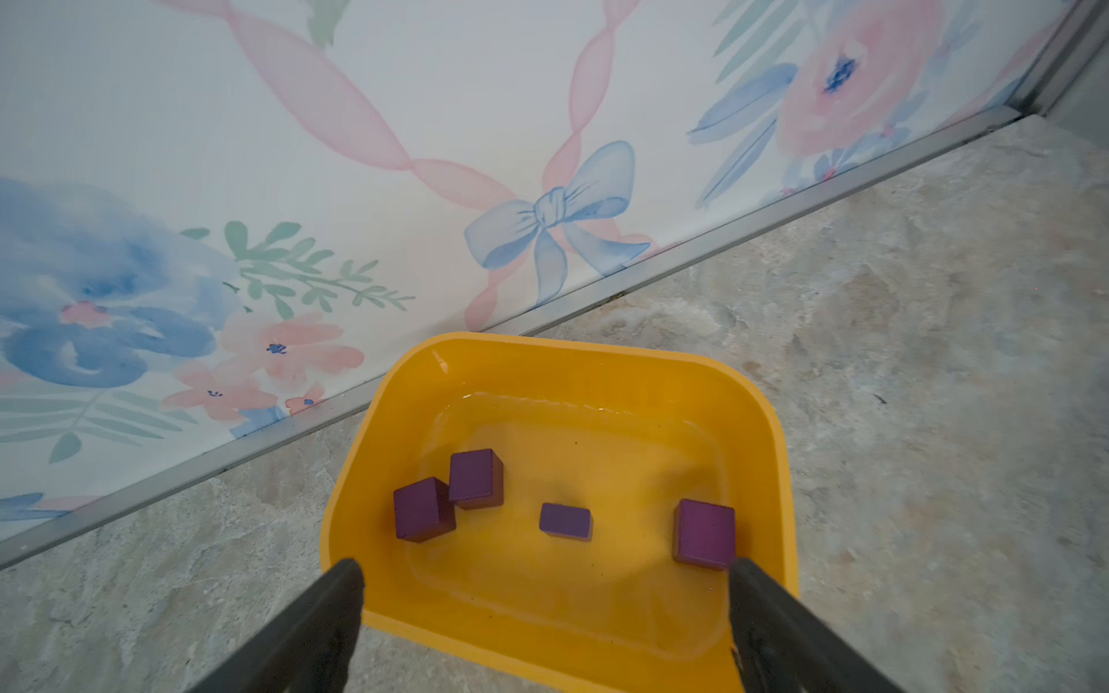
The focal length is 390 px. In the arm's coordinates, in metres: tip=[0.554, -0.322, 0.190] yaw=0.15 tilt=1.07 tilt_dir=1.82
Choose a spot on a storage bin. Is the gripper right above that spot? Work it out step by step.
Storage bin: pixel (541, 365)
Spot straight below the gripper: (595, 604)
Gap right in the image ≈ -0.024 m
Gap up in the image ≈ 0.129 m
Image right, in the arm's axes = (cos(yaw), sin(yaw)) = (cos(0.15), sin(0.15)) = (0.989, 0.149)
Image up, in the arm's axes = (-sin(yaw), cos(yaw)) = (-0.149, 0.989)
Move = gap right × image right + gap up × image up = -0.024 × (0.989, 0.149) + 0.129 × (-0.149, 0.989) = (-0.043, 0.124) m
Target = tip + move = (0.554, -0.322) + (-0.043, 0.124) = (0.511, -0.198) m
Distance to move = √((-0.043)² + 0.124²) = 0.131 m
Lined up (within 0.02 m)? 0.131 ≥ 0.02, so no
